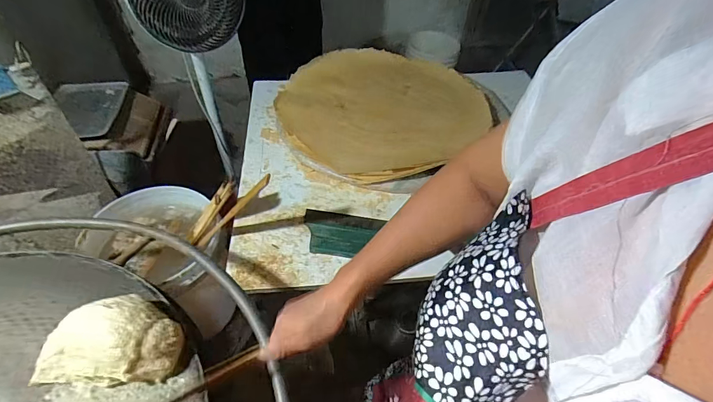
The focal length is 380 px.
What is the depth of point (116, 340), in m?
0.412
